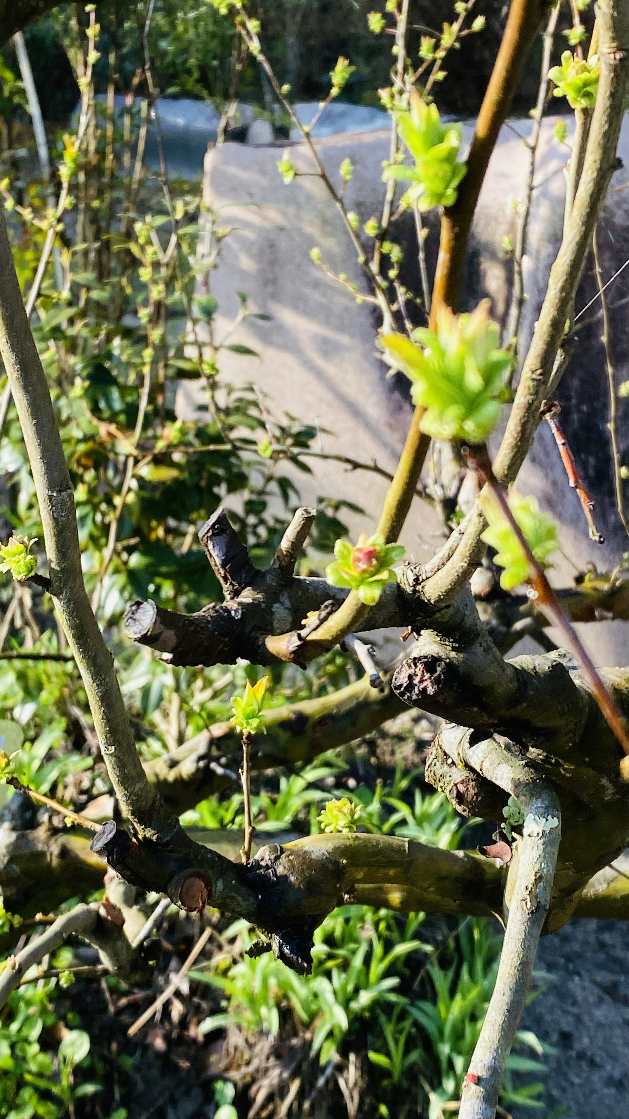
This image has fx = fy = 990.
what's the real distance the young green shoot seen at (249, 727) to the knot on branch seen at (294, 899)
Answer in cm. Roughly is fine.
8 cm
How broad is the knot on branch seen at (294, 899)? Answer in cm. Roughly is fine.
4 cm
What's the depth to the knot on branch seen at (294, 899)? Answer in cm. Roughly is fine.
43 cm
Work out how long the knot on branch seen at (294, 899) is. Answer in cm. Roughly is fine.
5 cm
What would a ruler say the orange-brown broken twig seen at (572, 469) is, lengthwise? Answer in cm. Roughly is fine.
5 cm
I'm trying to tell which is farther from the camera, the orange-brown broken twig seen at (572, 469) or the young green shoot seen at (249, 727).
The young green shoot
